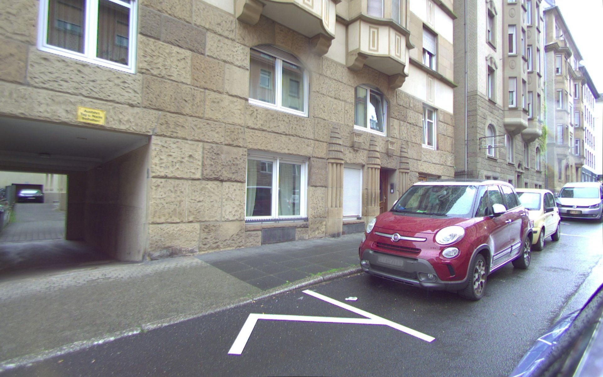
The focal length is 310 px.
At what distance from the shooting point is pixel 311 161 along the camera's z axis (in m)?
8.52

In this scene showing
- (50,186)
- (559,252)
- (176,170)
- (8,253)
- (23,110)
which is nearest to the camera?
(23,110)

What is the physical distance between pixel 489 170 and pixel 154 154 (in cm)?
1769

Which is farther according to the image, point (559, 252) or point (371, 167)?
point (371, 167)

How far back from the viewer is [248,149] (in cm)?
740

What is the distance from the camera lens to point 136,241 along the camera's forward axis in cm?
647

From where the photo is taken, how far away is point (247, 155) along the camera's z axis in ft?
24.0

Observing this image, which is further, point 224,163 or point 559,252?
point 559,252

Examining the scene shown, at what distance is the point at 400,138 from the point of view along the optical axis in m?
11.5

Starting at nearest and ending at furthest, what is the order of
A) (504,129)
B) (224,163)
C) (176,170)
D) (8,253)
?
(176,170) → (224,163) → (8,253) → (504,129)

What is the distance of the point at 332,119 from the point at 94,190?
862 centimetres

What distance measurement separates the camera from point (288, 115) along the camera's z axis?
799 cm

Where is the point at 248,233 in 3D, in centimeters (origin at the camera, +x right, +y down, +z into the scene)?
(-113, 109, 723)

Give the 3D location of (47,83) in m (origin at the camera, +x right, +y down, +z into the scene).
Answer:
(-3.90, -1.52, 4.87)

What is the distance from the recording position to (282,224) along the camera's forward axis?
782 cm

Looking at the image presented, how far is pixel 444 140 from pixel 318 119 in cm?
782

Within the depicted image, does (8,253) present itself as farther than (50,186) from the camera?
No

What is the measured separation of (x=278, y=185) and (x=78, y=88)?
449 centimetres

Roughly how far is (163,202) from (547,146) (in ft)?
117

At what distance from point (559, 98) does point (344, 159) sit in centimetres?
3244

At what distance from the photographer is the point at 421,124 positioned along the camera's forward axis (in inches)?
494

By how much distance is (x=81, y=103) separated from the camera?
16.8 feet

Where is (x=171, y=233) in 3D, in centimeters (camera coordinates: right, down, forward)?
(-245, 92, 608)
